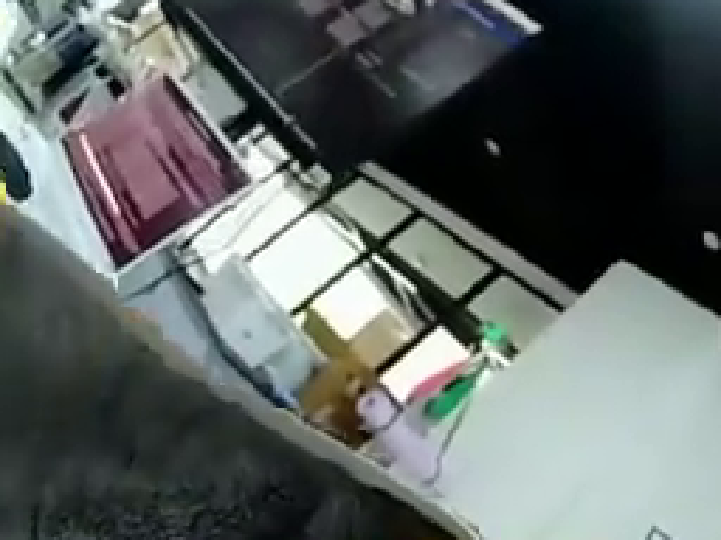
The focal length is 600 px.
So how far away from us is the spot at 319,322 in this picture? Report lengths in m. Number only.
3.47
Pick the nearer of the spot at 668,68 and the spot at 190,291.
spot at 668,68
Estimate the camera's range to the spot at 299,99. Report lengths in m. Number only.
0.74
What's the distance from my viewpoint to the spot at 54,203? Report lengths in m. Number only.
0.71
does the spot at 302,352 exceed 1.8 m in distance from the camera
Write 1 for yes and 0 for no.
1
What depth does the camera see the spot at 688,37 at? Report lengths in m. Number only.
1.98
